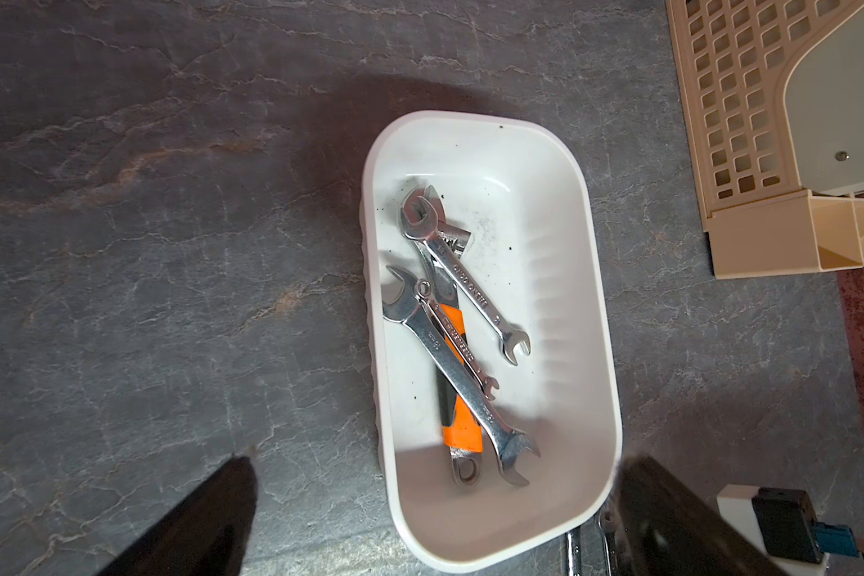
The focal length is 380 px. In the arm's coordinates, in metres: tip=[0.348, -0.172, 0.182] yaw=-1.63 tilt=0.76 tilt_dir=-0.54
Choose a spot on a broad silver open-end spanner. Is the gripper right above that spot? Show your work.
Broad silver open-end spanner: at (421, 229)
Spot straight below the gripper: (332, 387)
Error right in the picture ≈ 0.053 m
Error up in the picture ≈ 0.100 m
Picture right, in the arm's axes = (cos(yaw), sin(yaw)) = (cos(-1.63), sin(-1.63)) = (-0.059, -0.998)
Picture up, in the arm's axes = (-sin(yaw), cos(yaw)) = (0.998, -0.059)
Move = error right · picture right + error up · picture up = 0.053 · (-0.059, -0.998) + 0.100 · (0.998, -0.059) = (0.097, -0.059) m
Goal = tip + move = (0.348, -0.172) + (0.097, -0.059) = (0.445, -0.231) m
Length of the move = √(0.097² + (-0.059)²) = 0.114 m
Lined up (within 0.02 m)? 0.114 ≥ 0.02, so no
